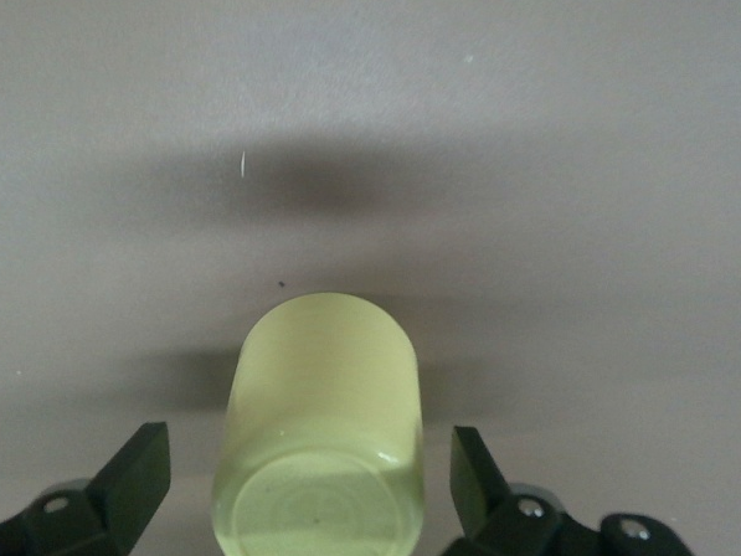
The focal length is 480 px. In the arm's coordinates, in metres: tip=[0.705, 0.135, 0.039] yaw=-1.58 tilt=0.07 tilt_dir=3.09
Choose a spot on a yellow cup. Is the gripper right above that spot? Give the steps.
Yellow cup: at (317, 478)
Spot straight below the gripper: (315, 437)
Gap right in the image ≈ 0.003 m
Gap up in the image ≈ 0.016 m (as if seen from straight overhead; perspective puts the point's pixel below the landing spot)
Image right, in the arm's axes = (cos(yaw), sin(yaw)) = (cos(-1.58), sin(-1.58)) = (-0.009, -1.000)
Image up, in the arm's axes = (-sin(yaw), cos(yaw)) = (1.000, -0.009)
Move = gap right × image right + gap up × image up = 0.003 × (-0.009, -1.000) + 0.016 × (1.000, -0.009) = (0.016, -0.003) m
New position = tip + move = (0.705, 0.135) + (0.016, -0.003) = (0.721, 0.132) m
Distance to move = √(0.016² + (-0.003)²) = 0.016 m
Lined up (within 0.02 m)? 0.016 < 0.02, so yes
